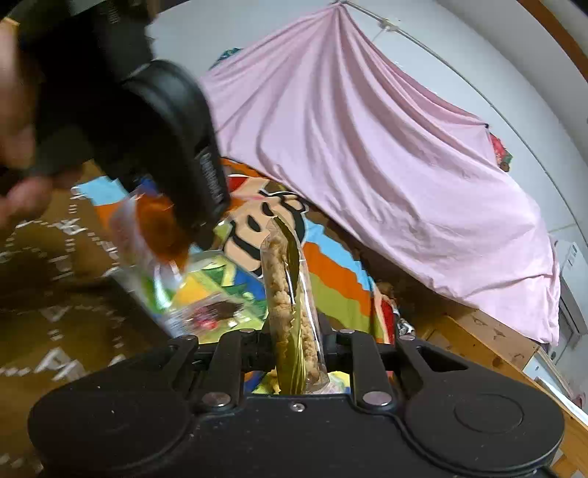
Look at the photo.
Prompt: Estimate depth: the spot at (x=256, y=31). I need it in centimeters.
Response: Approximately 97.3 cm.

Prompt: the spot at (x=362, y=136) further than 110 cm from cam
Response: no

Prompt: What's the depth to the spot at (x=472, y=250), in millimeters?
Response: Roughly 674 mm from the viewpoint.

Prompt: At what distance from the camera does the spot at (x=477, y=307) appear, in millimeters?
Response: Its depth is about 636 mm.

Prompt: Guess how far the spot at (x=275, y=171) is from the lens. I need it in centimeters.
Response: Looks like 77.1 cm.

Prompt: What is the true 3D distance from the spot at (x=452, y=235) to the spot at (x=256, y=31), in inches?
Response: About 47.9 in apart.

